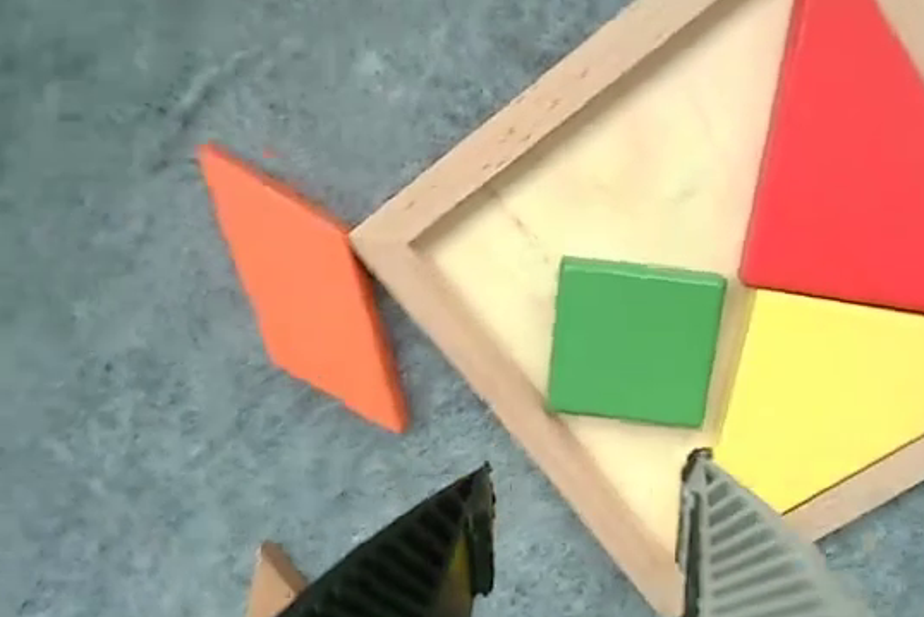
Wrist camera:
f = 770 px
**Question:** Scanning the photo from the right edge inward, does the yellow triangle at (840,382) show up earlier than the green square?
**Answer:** Yes

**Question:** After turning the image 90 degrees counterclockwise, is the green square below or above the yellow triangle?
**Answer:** Below

